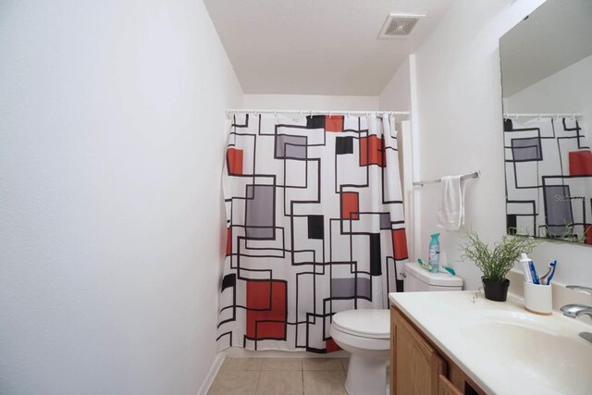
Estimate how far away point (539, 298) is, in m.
0.809
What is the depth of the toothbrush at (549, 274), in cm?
82.6
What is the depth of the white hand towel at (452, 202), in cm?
127.9
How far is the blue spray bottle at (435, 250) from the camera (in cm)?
140.3
